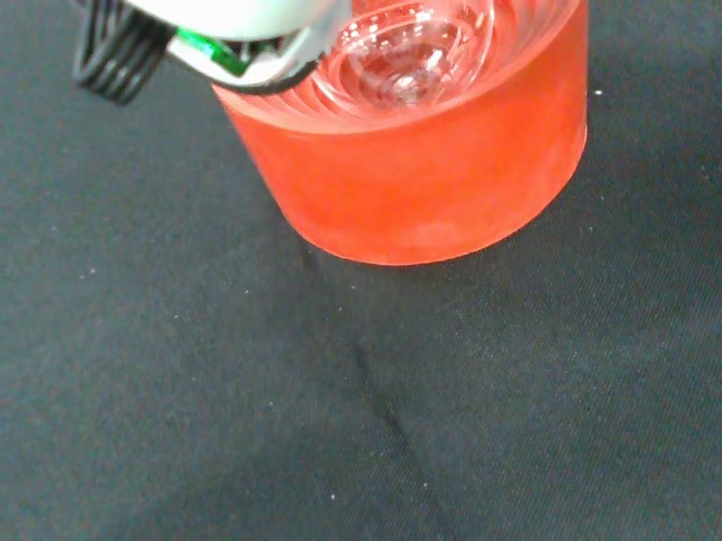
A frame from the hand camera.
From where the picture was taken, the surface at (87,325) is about 0.195 m away.
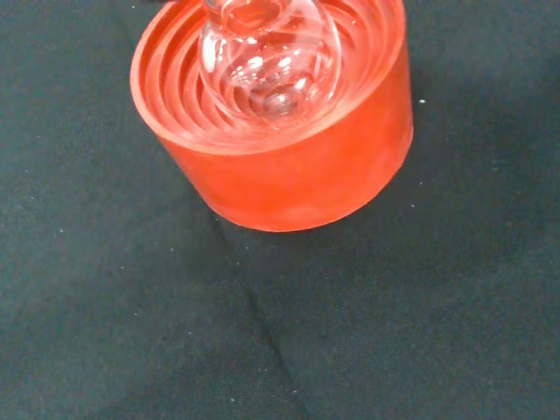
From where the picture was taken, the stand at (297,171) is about 0.166 m away.
